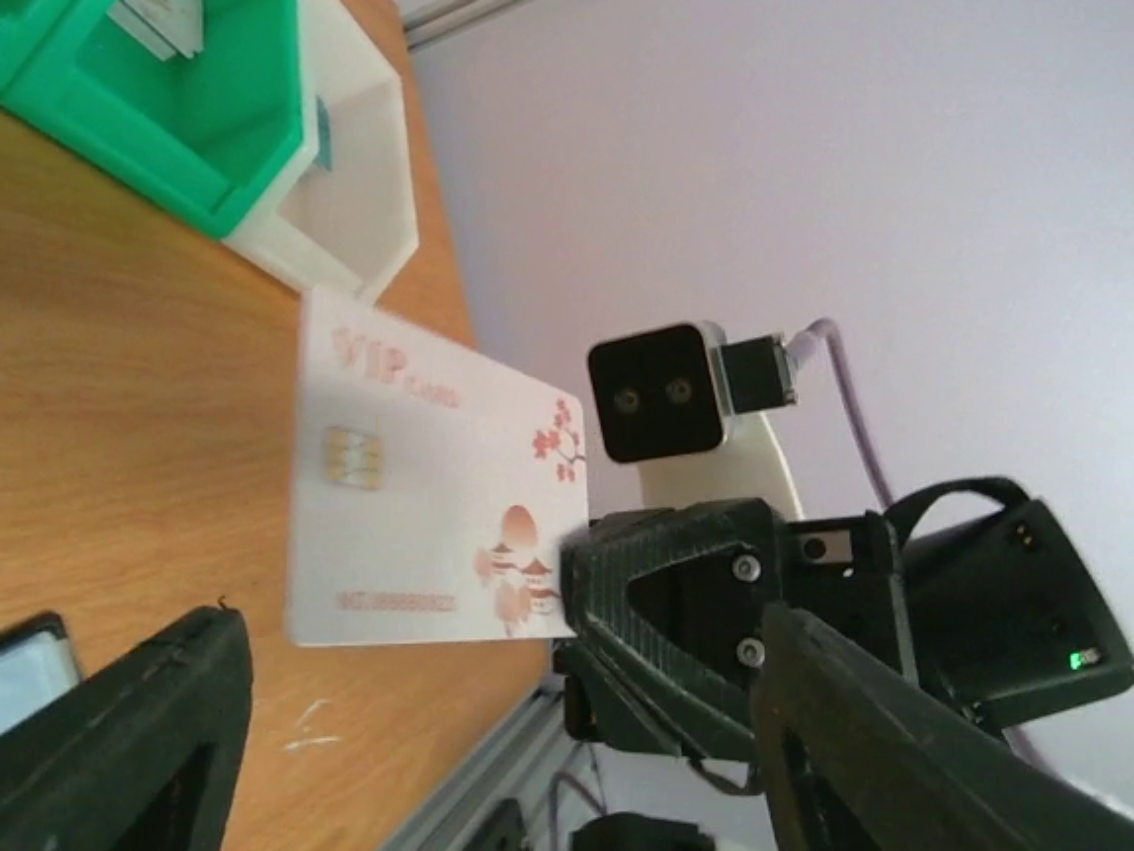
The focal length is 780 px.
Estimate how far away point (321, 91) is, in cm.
52.9
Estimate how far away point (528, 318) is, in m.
0.791
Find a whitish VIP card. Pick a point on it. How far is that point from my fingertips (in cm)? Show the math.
Where the fingertips would meet: at (500, 653), depth ≈ 9.5 cm
Whitish VIP card: at (437, 478), depth ≈ 13.3 cm
Forward = object depth - fingertip depth = 13.3 - 9.5 = 3.8 cm
Right of the fingertips ≈ -1.1 cm
Down from the fingertips ≈ -1.7 cm
Distance = √(forward² + right² + down²) = √(3.8² + (-1.1)² + (-1.7)²) = 4.3 cm
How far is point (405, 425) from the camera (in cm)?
12.8
